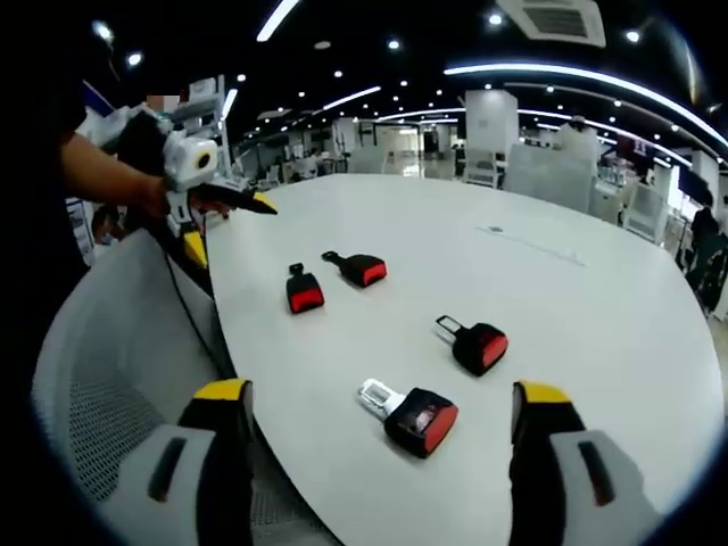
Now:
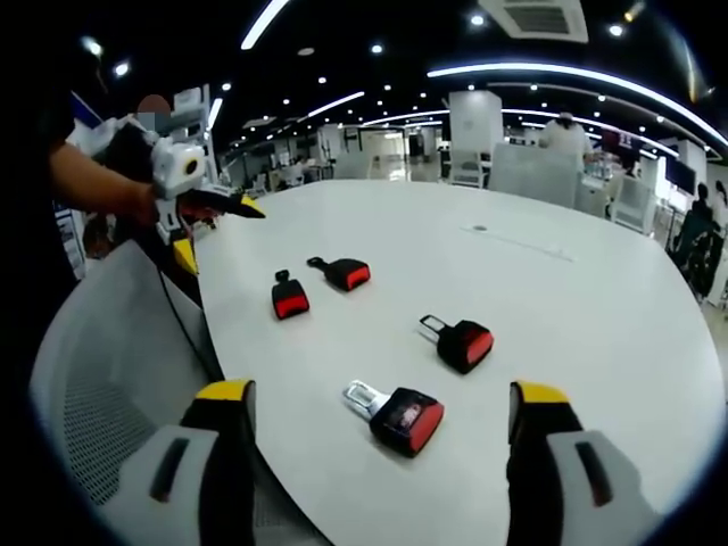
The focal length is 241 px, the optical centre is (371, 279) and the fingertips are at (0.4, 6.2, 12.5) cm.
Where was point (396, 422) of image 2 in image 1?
[411, 422]
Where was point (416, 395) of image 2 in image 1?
[432, 396]
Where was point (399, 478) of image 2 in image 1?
[410, 478]
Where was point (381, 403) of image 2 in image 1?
[396, 403]
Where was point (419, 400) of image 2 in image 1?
[434, 402]
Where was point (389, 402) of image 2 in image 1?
[404, 402]
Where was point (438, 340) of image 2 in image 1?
[454, 342]
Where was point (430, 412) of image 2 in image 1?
[445, 413]
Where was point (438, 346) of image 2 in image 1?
[454, 347]
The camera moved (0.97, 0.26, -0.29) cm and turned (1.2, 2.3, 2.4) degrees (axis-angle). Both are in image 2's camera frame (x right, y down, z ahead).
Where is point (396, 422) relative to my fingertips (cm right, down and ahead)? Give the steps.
Same point in image 1: (411, 422)
Lens distortion: too large to triangulate
Depth by eye ≈ 15.9 cm
Right of the camera ≈ 1.9 cm
Down from the camera ≈ 10.9 cm
Offset = (right, down, depth) - fingertips = (1.9, 10.9, 15.9) - (0.4, 6.2, 12.5) = (1.5, 4.7, 3.4) cm
Between the fingers? no
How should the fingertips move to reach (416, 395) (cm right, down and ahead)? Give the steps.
Same point in image 1: (432, 396)
Lens distortion: too large to triangulate
Depth by eye ≈ 17.7 cm
Right of the camera ≈ 3.7 cm
Down from the camera ≈ 9.4 cm
Offset = (right, down, depth) - fingertips = (3.7, 9.4, 17.7) - (0.4, 6.2, 12.5) = (3.3, 3.2, 5.2) cm
Between the fingers? no
